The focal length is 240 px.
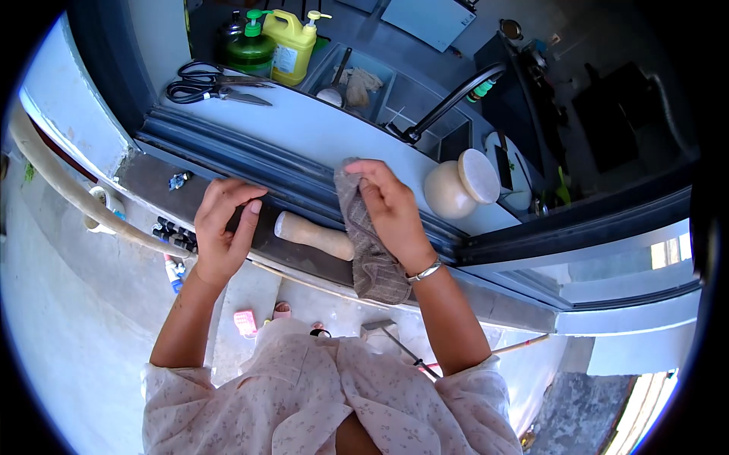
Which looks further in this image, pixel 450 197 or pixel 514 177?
pixel 514 177

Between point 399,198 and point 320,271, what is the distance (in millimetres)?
165

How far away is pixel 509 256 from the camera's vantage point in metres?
0.274

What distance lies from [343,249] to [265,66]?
473 millimetres

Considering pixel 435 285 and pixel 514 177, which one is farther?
pixel 514 177

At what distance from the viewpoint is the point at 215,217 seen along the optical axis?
0.210 m

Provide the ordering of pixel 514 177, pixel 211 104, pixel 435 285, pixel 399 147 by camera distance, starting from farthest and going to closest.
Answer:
1. pixel 514 177
2. pixel 399 147
3. pixel 211 104
4. pixel 435 285

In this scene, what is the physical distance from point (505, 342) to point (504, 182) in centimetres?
225.4

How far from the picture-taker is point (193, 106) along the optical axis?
0.934ft

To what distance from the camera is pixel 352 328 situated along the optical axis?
53.63 inches

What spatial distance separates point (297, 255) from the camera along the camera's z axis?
13.31 inches

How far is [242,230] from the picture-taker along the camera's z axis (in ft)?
0.772

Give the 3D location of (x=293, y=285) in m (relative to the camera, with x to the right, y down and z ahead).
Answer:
(-0.342, 0.348, 1.256)

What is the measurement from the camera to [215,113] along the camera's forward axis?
297 mm

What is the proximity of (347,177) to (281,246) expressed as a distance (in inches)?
5.66

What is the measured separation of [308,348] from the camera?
30.2 cm

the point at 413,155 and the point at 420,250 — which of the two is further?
the point at 413,155

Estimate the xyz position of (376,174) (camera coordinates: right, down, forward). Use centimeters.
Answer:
(2.7, -6.0, 27.7)

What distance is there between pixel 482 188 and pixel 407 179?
5.23 inches

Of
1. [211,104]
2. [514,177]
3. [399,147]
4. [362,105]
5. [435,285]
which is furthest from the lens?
[514,177]

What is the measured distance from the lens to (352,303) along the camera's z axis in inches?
54.58

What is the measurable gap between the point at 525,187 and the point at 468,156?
83.9cm

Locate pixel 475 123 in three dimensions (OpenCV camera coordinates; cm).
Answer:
(53.7, -44.5, 87.1)
